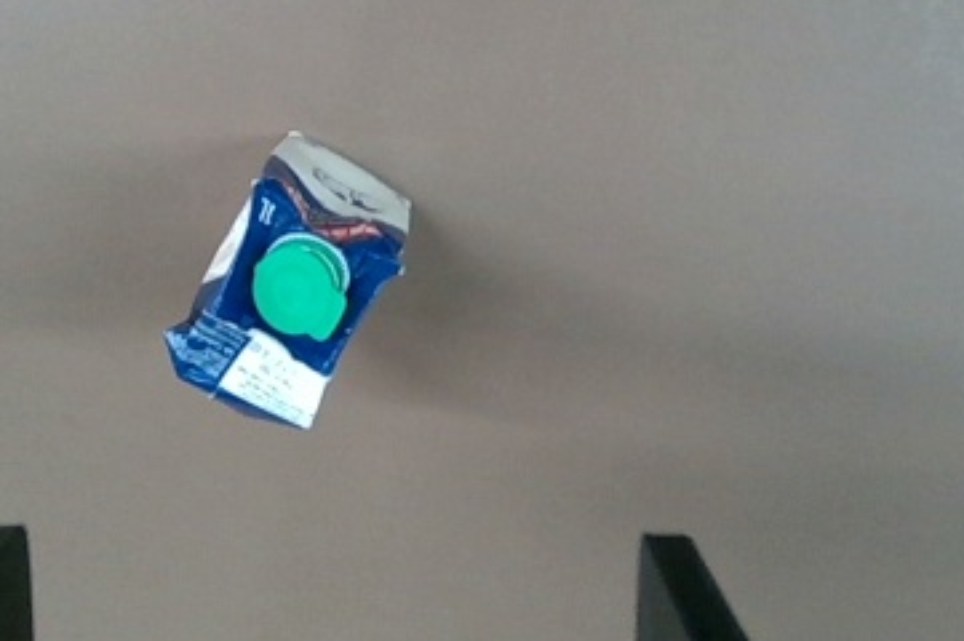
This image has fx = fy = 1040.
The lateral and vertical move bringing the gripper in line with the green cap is 2.5 cm left and 0.4 cm up.
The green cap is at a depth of 36.0 cm.
